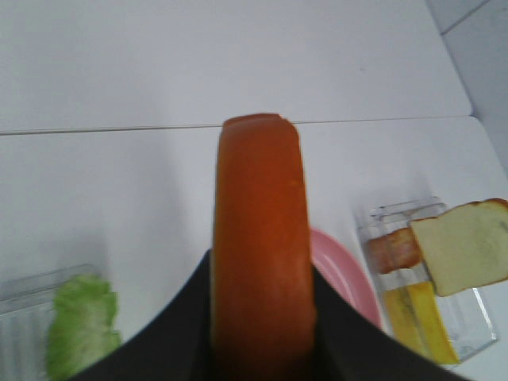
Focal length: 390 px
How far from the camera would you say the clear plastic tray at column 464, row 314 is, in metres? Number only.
0.54
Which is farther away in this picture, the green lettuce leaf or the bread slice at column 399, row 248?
bread slice
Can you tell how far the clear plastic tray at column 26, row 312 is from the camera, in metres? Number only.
0.33
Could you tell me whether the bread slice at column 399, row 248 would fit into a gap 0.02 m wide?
no
